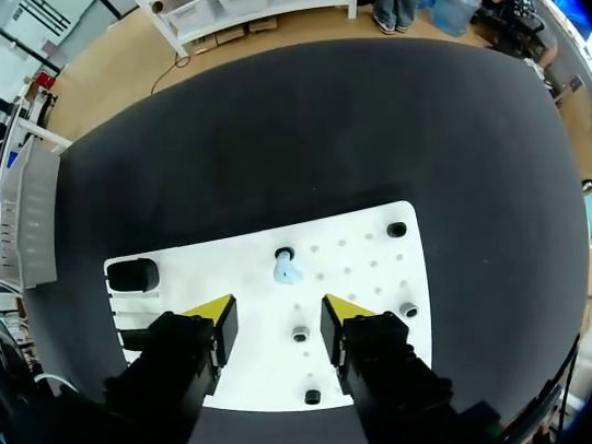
The surface at (x=305, y=325) and the blue earbud near (x=287, y=272) sit about 5.5 cm from each other.
The camera's distance to the blue earbud near (x=287, y=272) comes out to 13.0 cm.
The camera depth at the surface at (x=177, y=168) is 19.1 cm.
The distance of the surface at (x=471, y=264) from the surface at (x=445, y=187) is about 6.8 cm.
From the viewpoint of this photo, the surface at (x=398, y=220) is 15.7 cm away.
Measured in 3D, the distance from the surface at (x=389, y=193) to the surface at (x=177, y=168) is 18.4 cm.
The z-distance from the camera to the surface at (x=389, y=193) is 16.6 cm.
The picture puts the surface at (x=471, y=264) at a depth of 15.1 cm.
